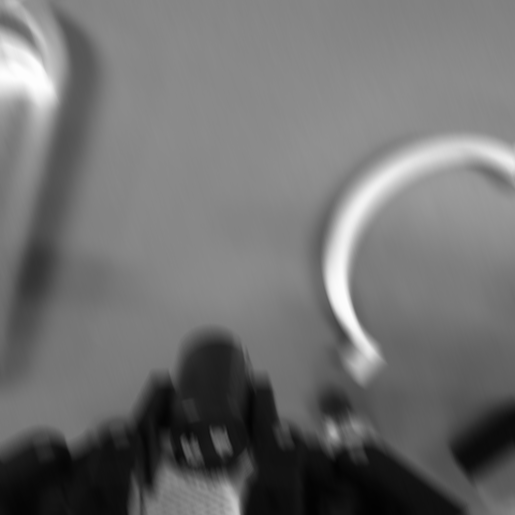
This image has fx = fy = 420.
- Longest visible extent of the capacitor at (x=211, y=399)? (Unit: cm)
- 5.2 cm
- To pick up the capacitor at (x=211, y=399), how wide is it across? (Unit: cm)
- 2.6 cm
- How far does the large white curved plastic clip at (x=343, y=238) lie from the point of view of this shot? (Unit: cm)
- 26.9 cm
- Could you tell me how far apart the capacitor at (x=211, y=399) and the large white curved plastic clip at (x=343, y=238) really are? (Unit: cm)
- 16.7 cm
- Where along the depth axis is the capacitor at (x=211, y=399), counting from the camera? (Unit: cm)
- 13.3 cm
